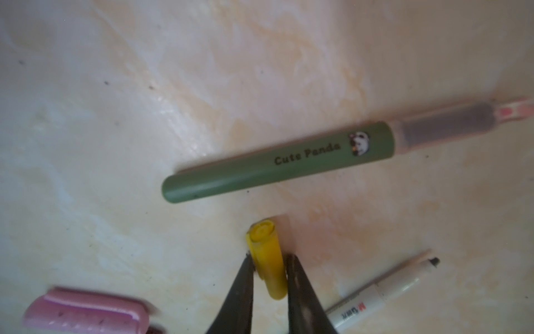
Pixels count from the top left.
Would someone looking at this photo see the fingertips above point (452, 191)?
No.
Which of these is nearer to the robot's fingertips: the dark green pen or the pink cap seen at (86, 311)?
The dark green pen.
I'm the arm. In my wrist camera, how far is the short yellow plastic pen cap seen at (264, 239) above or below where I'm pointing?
0.025 meters up.
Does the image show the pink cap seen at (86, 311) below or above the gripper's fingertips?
Below.
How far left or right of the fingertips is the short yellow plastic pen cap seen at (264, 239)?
0.001 meters left.
